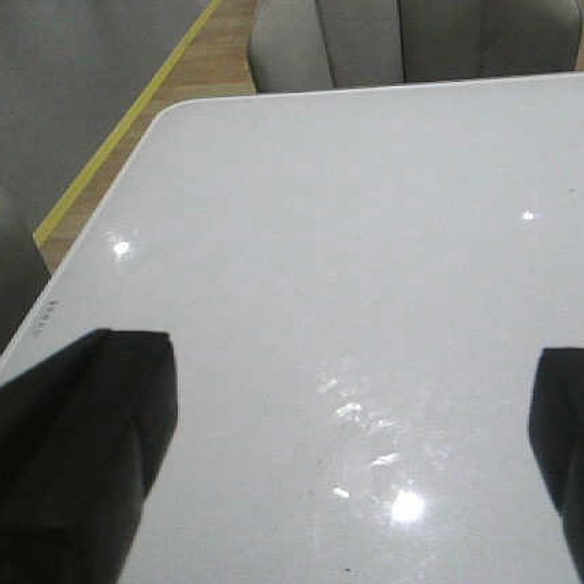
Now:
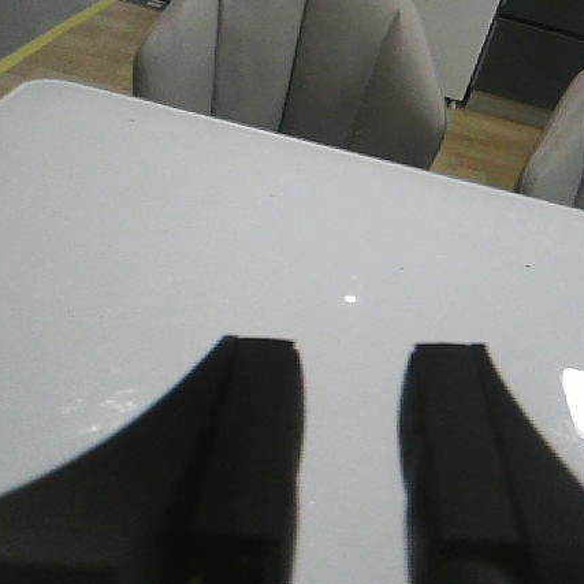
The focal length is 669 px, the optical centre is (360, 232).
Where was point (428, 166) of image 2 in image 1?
[573, 64]
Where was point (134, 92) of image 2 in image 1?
[256, 87]
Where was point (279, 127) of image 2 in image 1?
[404, 75]
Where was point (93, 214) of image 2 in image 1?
[250, 221]
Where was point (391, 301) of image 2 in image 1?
[568, 229]
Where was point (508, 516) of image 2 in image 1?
on the gripper
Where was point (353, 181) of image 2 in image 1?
[493, 109]
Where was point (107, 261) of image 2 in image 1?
[274, 265]
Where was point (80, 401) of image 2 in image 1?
[284, 409]
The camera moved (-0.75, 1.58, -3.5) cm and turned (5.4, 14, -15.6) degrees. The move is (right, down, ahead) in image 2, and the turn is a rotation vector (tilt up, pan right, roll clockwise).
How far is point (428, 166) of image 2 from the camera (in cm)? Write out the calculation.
Match in image 1: (573, 64)
Lens distortion: small
Corrected for the turn = (573, 64) rotated by (-5.4, -14, 15.6) degrees = (429, 174)
Shift in y = 174 - 166 = 8 px, too small to triangulate
Depth ≈ 107.9 cm
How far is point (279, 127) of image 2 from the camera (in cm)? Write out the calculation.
Match in image 1: (404, 75)
Lens distortion: small
Corrected for the turn = (404, 75) rotated by (-5.4, -14, 15.6) degrees = (274, 134)
Shift in y = 134 - 127 = 7 px, too small to triangulate
Depth ≈ 115.7 cm
